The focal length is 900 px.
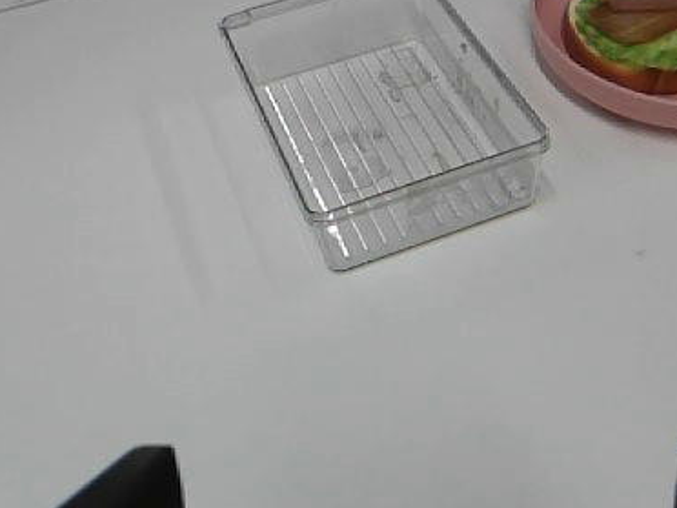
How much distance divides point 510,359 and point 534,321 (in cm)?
2.6

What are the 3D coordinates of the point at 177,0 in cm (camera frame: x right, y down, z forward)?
(-11.4, -18.1, 66.5)

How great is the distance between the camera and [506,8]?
24.15 inches

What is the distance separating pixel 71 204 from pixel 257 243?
0.117m

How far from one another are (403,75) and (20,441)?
31.1cm

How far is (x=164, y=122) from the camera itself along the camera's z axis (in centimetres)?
57.5

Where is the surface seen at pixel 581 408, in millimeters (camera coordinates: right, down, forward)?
(111, 71, 401)

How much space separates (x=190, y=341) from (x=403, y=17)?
265 millimetres

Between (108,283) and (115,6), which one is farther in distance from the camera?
(115,6)

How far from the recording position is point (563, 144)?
0.517 m

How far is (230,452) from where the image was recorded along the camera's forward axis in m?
0.412

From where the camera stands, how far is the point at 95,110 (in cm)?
59.1

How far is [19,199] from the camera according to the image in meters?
0.544

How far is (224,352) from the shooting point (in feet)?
1.478

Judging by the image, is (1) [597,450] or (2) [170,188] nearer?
(1) [597,450]

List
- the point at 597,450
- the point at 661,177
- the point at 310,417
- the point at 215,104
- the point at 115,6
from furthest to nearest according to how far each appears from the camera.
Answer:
the point at 115,6
the point at 215,104
the point at 661,177
the point at 310,417
the point at 597,450

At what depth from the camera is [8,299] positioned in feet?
1.615

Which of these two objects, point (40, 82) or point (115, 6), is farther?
point (115, 6)

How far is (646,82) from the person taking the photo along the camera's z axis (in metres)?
0.517

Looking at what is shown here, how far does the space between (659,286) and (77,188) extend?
33.4 cm

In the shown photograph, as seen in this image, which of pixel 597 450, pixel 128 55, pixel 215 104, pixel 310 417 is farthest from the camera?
pixel 128 55

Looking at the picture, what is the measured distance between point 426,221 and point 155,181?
0.556 feet

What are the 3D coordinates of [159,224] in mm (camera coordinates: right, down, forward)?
(-99, -16, 515)
